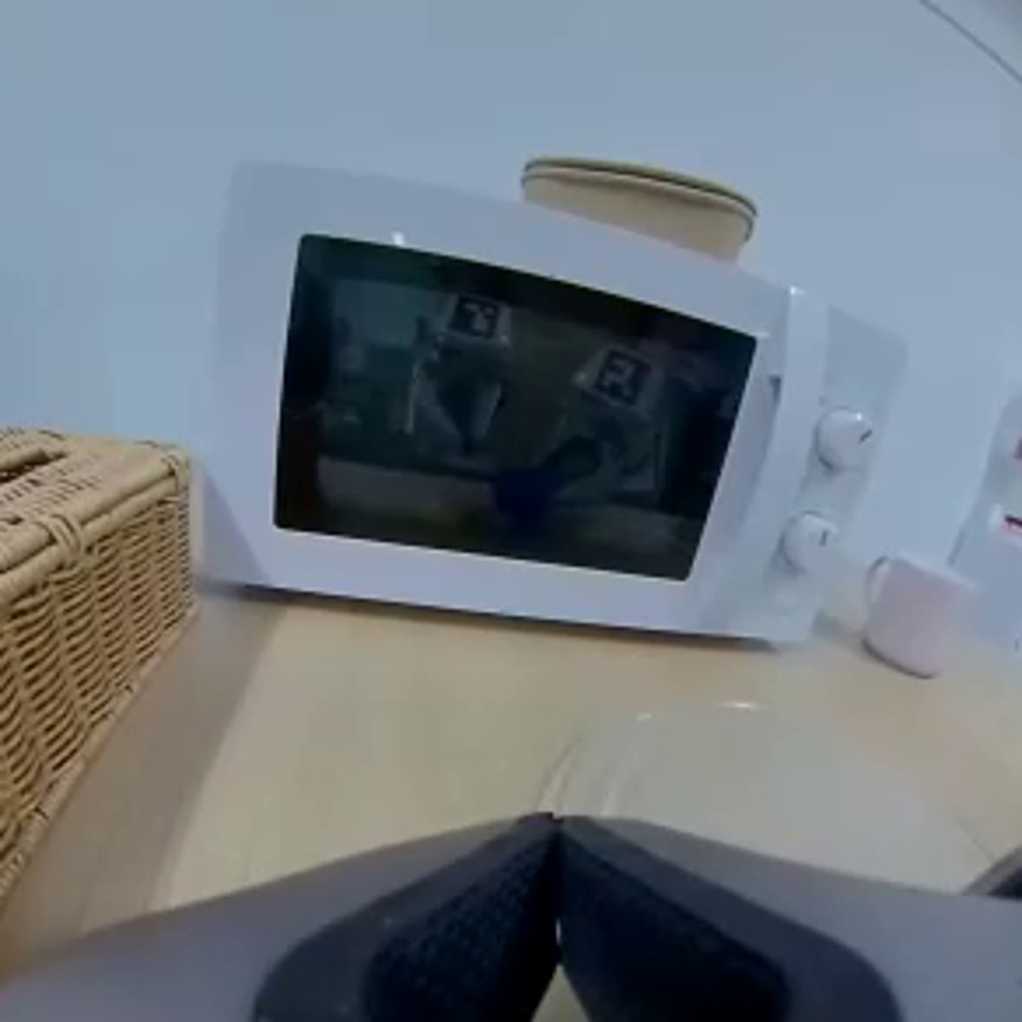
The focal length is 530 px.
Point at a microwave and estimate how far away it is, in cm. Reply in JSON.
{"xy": [488, 407], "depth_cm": 29.8}
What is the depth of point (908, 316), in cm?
106.6
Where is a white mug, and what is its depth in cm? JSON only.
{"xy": [915, 600], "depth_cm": 41.6}
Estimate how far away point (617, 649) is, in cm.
36.2
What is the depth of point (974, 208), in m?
0.985
